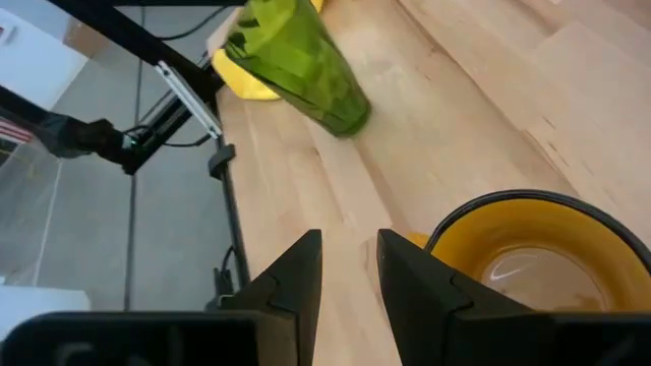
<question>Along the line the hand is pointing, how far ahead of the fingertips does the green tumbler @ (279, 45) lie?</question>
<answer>About 0.208 m, forward only.</answer>
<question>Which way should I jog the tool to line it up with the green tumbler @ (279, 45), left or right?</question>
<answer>Looks like left.</answer>
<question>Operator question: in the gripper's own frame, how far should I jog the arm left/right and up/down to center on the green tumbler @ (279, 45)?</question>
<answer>Shift 0.048 m to the left and 0.068 m up.</answer>
